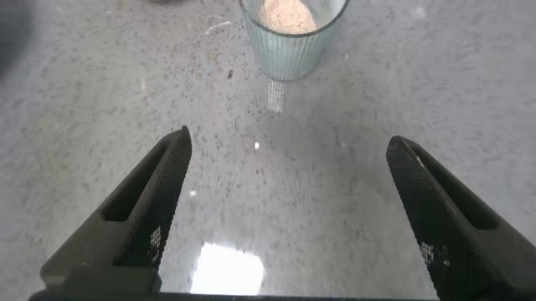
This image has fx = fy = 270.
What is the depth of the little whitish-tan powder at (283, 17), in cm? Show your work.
Physical size: about 5.9 cm
Edge pixels: (260, 17), (311, 17)
Size in the image = 311 - 260 = 51 px
Distance = focal length * physical size / size in the image = 270 * 5.9 / 51 = 31.2 cm
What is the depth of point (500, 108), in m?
0.293
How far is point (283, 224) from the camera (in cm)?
28.5
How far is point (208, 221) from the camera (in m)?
0.287
